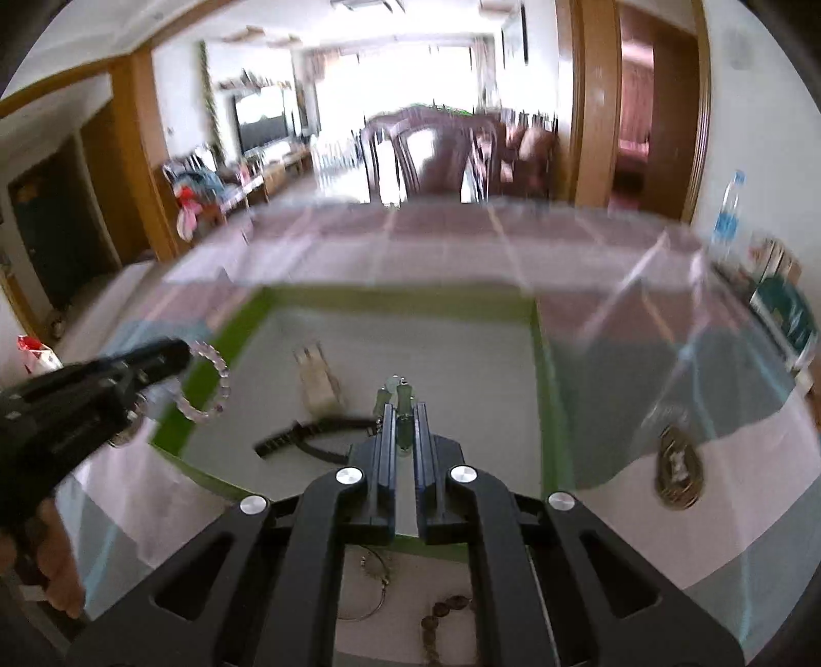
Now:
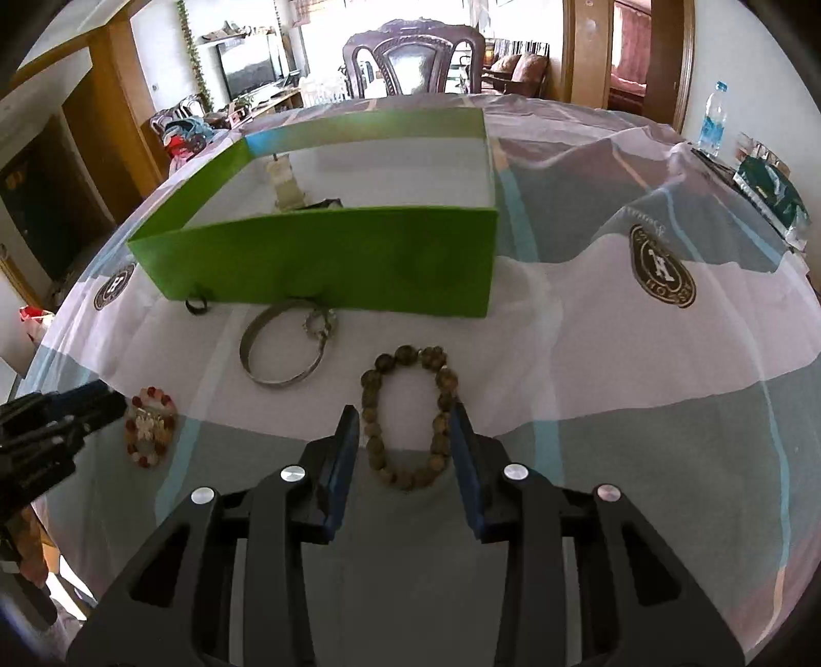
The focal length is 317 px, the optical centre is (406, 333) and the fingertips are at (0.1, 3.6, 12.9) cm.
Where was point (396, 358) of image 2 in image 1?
[449, 606]
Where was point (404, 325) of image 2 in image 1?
[455, 573]
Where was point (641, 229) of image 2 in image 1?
[668, 430]
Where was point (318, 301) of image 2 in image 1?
[374, 546]
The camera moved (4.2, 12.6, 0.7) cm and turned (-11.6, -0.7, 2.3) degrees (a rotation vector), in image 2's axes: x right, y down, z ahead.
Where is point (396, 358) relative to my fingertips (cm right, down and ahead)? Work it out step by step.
In image 1: (449, 606)
Lens distortion: too large to triangulate
Estimated depth ≈ 17.0 cm
Right of the camera = (x − centre x) × depth / focal length = (396 − 406) × 17.0 / 317 = -0.5 cm
Down from the camera = (y − centre y) × depth / focal length = (358 − 333) × 17.0 / 317 = 1.3 cm
Offset = (right, down, depth) − fingertips = (-0.5, 1.3, 17.0) − (0.1, 3.6, 12.9) = (-0.6, -2.3, 4.1) cm
Between the fingers? no
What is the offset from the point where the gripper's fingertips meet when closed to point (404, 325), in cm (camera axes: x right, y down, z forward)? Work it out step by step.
In image 1: (455, 573)
Lens distortion: too large to triangulate
Estimated depth ≈ 18.6 cm
Right of the camera = (x − centre x) × depth / focal length = (404 − 406) × 18.6 / 317 = -0.1 cm
Down from the camera = (y − centre y) × depth / focal length = (325 − 333) × 18.6 / 317 = -0.5 cm
Offset = (right, down, depth) − fingertips = (-0.1, -0.5, 18.6) − (0.1, 3.6, 12.9) = (-0.2, -4.1, 5.7) cm
Between the fingers? no
